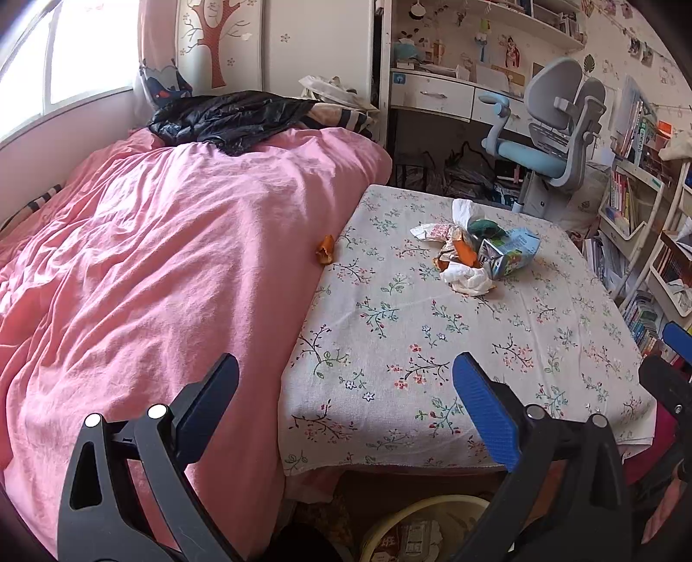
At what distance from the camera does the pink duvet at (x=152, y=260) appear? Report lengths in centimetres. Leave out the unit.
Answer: 25
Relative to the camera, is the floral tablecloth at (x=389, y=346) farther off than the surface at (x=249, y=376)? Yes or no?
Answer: Yes.
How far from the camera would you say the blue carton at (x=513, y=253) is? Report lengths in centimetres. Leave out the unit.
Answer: 33
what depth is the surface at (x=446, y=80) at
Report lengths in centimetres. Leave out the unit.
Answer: 96
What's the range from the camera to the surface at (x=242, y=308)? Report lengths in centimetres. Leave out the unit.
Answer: 23
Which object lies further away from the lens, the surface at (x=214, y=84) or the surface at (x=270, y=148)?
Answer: surface at (x=214, y=84)
